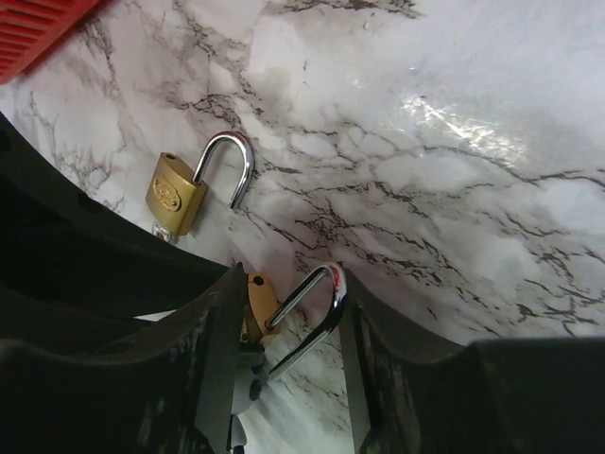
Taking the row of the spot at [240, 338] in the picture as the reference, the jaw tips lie above it.
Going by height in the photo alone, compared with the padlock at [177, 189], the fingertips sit lower.
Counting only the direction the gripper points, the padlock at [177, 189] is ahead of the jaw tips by 61 millimetres.
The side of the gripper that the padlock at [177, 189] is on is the left.
